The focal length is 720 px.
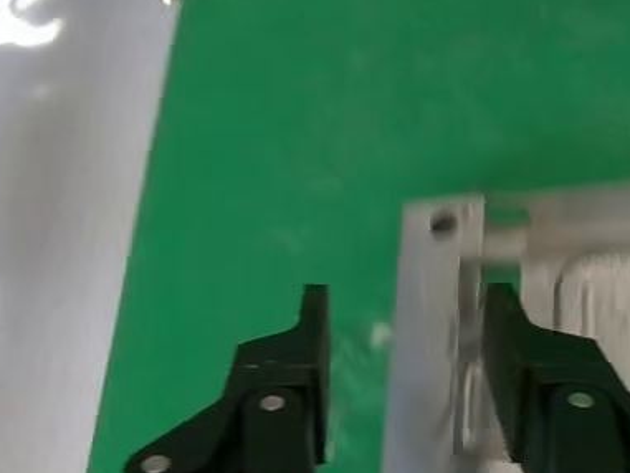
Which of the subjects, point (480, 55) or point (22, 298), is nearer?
point (480, 55)

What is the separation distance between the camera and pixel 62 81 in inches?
19.79

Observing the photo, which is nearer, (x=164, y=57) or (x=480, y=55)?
(x=480, y=55)

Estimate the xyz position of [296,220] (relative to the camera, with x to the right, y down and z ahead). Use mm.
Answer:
(-6, -5, 267)

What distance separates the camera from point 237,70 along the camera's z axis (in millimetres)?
314

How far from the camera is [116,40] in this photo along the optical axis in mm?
502

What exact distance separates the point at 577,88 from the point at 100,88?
0.334 m

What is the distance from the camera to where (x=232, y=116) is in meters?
0.304

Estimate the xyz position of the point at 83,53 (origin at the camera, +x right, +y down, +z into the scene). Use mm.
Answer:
(-156, -123, 508)

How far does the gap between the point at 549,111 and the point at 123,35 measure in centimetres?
34.3

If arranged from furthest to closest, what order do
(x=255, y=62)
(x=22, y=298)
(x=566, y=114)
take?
(x=22, y=298) > (x=255, y=62) > (x=566, y=114)

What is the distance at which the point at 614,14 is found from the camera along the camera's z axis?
0.830 ft

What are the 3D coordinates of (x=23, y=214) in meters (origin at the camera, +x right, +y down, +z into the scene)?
(-0.178, -0.013, 0.455)

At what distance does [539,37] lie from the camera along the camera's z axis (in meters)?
0.262

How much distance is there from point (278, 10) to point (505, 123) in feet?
0.395

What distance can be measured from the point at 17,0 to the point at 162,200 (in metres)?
0.351

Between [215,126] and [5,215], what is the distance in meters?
0.219

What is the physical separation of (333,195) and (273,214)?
2.4cm

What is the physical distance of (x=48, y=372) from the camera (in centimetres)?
39.2

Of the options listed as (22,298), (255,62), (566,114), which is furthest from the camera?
(22,298)

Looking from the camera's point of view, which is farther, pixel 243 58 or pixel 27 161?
pixel 27 161

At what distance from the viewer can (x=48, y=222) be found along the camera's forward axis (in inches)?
17.46

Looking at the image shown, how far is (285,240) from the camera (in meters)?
0.266
